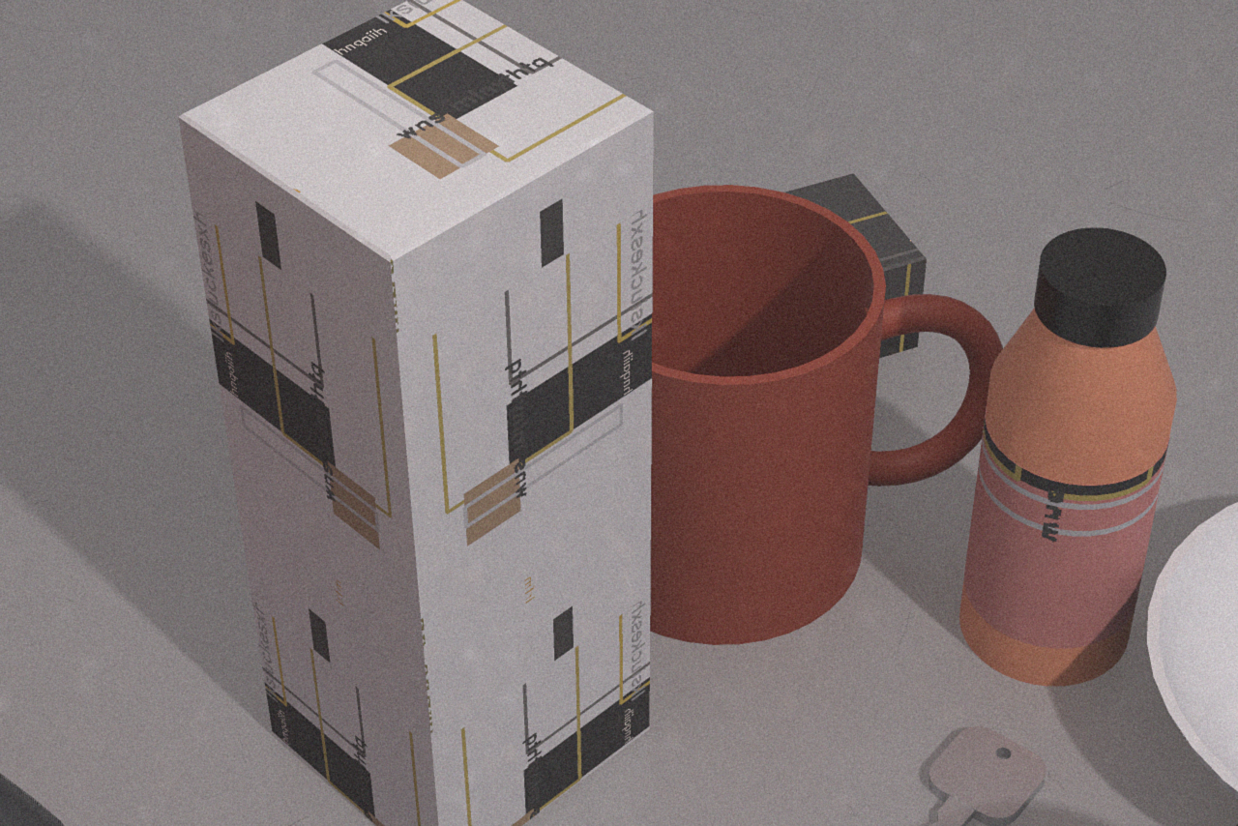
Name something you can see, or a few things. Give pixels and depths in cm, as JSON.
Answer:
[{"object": "key", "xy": [985, 779], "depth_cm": 62.1}, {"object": "bottle", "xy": [1071, 465], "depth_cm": 59.6}]

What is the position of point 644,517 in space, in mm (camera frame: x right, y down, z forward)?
(6, 25, 583)

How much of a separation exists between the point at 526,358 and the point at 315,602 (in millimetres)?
96

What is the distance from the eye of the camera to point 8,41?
0.881 metres

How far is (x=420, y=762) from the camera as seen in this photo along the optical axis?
22.63 inches

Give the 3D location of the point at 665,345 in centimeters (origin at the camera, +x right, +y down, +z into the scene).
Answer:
(1.3, -1.9, 68.8)

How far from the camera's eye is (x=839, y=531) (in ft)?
2.137

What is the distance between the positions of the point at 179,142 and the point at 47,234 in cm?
6.2

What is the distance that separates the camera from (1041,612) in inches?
24.85

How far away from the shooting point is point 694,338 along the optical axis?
0.690 meters

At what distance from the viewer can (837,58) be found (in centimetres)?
87.0

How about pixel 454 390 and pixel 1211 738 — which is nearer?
pixel 454 390

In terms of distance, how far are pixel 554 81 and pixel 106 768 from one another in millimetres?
232

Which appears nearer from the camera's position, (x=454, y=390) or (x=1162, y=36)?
(x=454, y=390)

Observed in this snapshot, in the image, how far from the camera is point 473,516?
1.743 feet

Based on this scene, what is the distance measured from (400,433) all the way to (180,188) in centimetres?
34.0

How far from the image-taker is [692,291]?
2.224 feet

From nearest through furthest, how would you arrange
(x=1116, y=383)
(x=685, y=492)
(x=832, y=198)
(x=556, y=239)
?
1. (x=556, y=239)
2. (x=1116, y=383)
3. (x=685, y=492)
4. (x=832, y=198)
